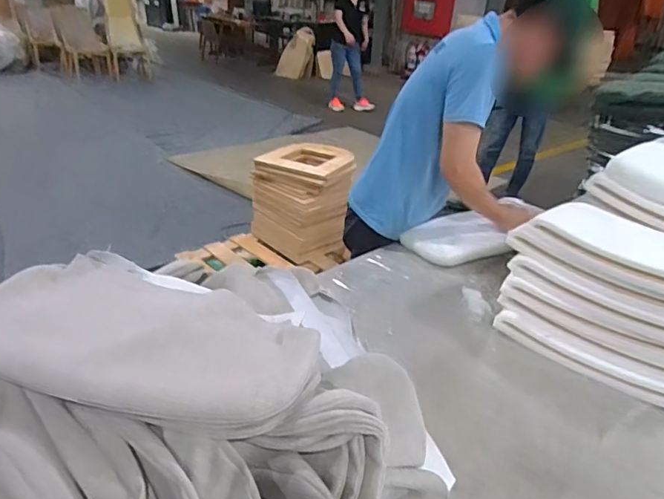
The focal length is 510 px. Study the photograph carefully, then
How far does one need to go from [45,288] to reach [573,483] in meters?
0.887

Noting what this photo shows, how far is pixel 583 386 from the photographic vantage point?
1100 mm

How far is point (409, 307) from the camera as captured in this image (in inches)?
52.54

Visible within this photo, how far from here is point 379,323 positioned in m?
1.305

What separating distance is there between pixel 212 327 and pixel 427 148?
1.001 m

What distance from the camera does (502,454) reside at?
35.67 inches

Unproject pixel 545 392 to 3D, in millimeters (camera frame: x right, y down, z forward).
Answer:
(428, 288, 1046)

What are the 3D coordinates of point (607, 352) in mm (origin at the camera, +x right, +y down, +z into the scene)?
(569, 214, 1090)

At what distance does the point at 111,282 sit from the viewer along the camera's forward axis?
27.73 inches

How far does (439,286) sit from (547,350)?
1.058ft

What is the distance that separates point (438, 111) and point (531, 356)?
67.1 centimetres

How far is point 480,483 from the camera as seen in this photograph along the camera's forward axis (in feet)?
2.789

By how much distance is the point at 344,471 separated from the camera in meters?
0.534

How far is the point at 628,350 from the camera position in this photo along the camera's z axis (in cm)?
106.0

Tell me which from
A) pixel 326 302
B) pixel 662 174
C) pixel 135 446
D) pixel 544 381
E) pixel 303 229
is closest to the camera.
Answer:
pixel 135 446

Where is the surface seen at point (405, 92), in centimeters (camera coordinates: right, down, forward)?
(20.3, -43.7, 145.2)

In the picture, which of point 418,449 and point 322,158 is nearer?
point 418,449

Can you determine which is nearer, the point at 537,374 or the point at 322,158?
the point at 537,374

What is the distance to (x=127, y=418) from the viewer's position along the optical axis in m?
0.518

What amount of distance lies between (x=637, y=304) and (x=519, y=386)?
0.921ft

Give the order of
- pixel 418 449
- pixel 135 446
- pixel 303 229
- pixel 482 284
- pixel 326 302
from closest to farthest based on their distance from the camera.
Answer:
pixel 135 446
pixel 418 449
pixel 326 302
pixel 482 284
pixel 303 229

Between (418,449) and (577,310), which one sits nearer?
(418,449)

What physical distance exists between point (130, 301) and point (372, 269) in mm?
922
